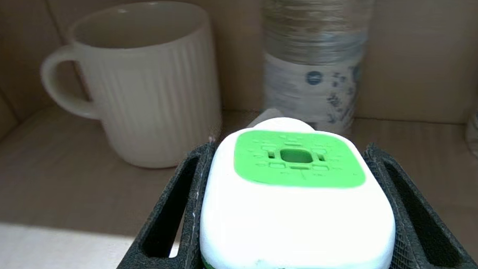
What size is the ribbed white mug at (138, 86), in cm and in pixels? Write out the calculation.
Physical span ≈ 11.7 cm
Edges: (52, 97), (216, 77)
Apparent span = √((216 - 52)² + (97 - 77)²) = 165 px
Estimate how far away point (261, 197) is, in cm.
7.3
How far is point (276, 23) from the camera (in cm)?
19.6
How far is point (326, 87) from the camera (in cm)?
20.7
